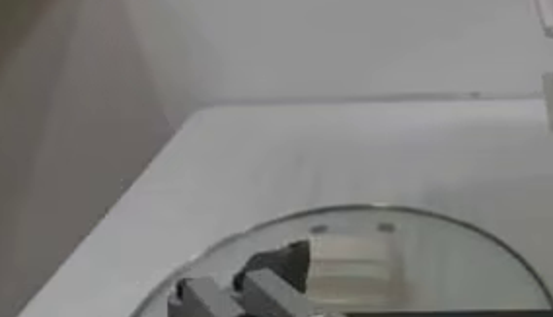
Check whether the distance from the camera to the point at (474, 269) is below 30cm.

No.

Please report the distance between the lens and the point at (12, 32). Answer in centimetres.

80.5cm.

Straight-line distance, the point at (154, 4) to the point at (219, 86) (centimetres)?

11.6cm.

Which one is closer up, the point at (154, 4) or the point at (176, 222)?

The point at (176, 222).

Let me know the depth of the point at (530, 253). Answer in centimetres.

45.9cm.

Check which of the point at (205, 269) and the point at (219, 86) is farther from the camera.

The point at (219, 86).

